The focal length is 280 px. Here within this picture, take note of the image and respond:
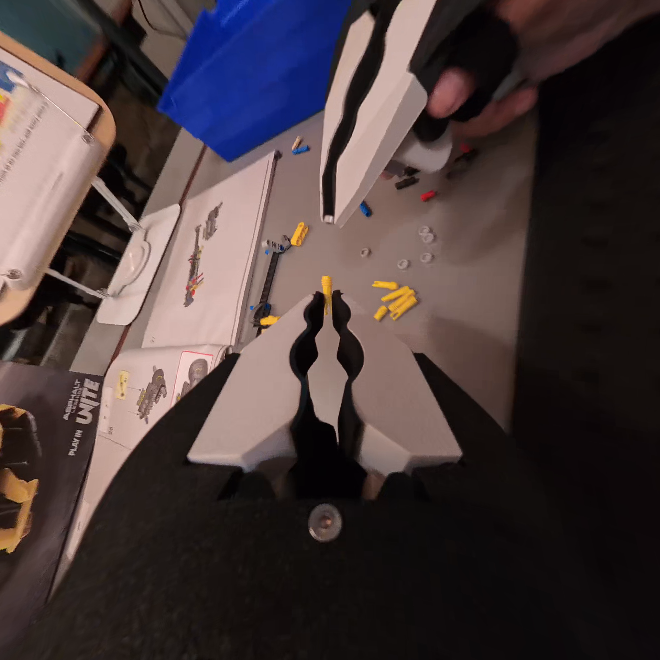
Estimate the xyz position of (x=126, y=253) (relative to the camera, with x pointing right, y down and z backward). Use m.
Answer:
(-0.401, -0.150, -0.545)

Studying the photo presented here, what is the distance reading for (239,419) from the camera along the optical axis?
73 mm

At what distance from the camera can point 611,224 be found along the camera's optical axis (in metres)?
0.130

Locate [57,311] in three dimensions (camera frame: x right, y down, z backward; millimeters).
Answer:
(-2170, -149, -2205)

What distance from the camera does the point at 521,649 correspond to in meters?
0.037

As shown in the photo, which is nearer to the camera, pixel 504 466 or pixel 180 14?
pixel 504 466

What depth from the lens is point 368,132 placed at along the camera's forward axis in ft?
0.398

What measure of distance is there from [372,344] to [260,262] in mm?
237

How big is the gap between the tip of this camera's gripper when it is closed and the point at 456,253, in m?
0.100

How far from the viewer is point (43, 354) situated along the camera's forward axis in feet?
9.335

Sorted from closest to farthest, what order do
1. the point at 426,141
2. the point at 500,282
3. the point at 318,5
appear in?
the point at 426,141
the point at 500,282
the point at 318,5

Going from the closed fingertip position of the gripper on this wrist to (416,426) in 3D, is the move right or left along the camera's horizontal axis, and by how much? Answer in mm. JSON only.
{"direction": "right", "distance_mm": 22}

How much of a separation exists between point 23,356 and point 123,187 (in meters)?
2.136

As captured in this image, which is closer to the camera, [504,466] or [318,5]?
[504,466]

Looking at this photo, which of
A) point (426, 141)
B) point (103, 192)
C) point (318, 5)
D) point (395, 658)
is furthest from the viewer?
point (103, 192)

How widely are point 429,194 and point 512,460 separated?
199mm

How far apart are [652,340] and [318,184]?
0.280m

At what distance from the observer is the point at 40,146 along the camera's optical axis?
33.5cm

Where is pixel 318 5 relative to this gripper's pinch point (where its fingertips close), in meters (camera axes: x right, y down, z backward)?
(-0.010, -0.270, -0.090)

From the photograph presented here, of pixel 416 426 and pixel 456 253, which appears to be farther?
pixel 456 253

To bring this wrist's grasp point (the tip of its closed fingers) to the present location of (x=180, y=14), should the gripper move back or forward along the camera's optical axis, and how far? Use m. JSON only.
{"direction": "forward", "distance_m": 3.480}

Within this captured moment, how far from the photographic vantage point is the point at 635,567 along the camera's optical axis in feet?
0.310

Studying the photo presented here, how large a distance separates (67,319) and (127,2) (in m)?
2.619

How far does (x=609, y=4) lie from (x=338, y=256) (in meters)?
0.192

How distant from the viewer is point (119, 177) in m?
1.986

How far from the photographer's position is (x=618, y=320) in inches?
4.63

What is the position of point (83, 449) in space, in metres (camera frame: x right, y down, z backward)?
(-0.314, 0.153, -0.353)
